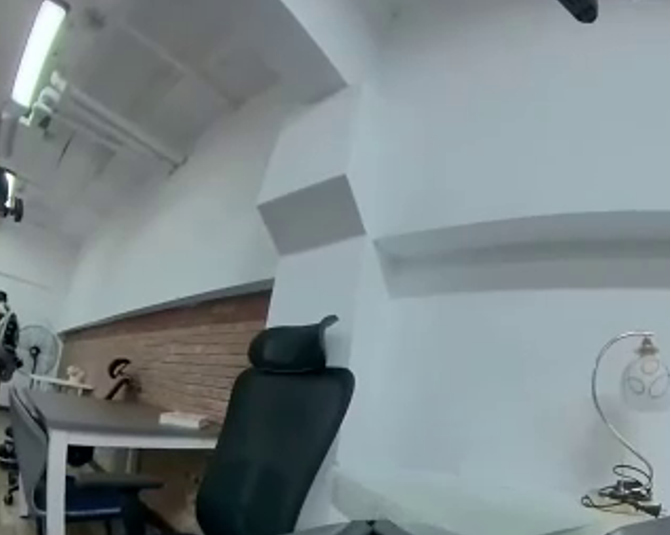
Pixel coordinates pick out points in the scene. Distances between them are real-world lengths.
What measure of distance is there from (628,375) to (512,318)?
370 millimetres

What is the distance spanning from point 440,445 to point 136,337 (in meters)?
2.431

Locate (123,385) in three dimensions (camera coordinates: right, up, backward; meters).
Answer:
(-1.678, -0.825, -2.160)

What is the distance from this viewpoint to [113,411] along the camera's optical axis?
119.2cm

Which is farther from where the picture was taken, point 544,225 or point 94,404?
point 94,404

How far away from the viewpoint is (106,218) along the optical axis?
395.2 centimetres

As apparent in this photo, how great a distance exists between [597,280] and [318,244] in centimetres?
92.1

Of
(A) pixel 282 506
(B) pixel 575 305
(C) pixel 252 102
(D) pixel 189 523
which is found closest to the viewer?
(A) pixel 282 506

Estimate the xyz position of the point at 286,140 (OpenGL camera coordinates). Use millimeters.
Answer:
(-202, 530, -1355)

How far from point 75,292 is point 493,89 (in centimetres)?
503.2

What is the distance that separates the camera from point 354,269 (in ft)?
3.437

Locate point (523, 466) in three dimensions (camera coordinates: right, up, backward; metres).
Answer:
(0.509, -0.509, -0.651)

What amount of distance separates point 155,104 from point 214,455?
2.854m

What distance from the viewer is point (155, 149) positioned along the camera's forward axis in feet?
8.783

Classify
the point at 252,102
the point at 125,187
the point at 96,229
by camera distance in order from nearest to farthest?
1. the point at 252,102
2. the point at 125,187
3. the point at 96,229

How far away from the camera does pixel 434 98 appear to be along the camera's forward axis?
1229 mm

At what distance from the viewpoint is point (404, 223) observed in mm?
1040

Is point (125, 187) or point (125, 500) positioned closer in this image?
point (125, 500)

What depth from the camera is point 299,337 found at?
881mm

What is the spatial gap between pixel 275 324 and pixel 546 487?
1.019 meters

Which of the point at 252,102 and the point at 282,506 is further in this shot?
the point at 252,102

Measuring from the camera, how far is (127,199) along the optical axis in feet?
11.602

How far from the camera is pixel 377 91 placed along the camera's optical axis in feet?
4.322
